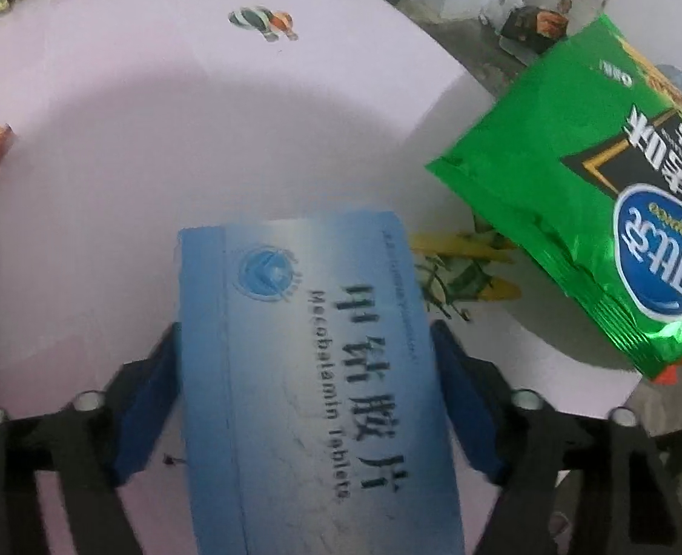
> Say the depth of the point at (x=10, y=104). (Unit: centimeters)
~14.0cm
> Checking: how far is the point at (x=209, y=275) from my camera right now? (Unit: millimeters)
~102mm
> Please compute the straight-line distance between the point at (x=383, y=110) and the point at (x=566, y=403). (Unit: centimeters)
~16.8cm
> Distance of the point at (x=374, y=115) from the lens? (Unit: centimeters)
~17.7cm
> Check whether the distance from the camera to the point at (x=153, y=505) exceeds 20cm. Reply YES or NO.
NO
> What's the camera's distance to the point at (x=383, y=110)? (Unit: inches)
~7.1in
